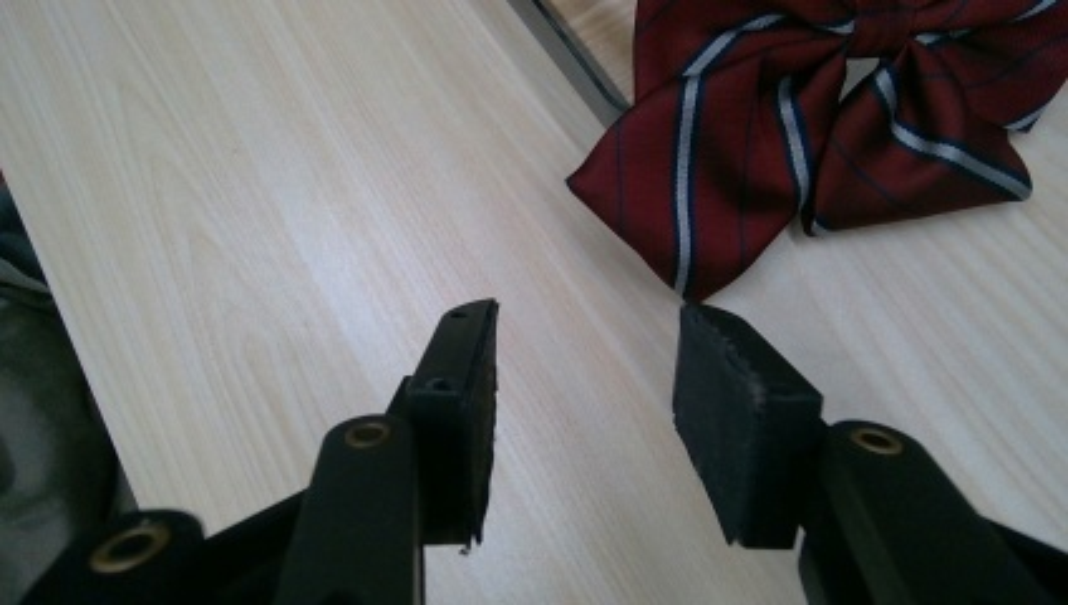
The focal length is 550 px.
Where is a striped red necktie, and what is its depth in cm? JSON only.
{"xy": [739, 149], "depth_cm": 16.1}
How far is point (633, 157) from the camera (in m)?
0.164
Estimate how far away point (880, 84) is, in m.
0.155
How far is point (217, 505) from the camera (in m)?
0.205
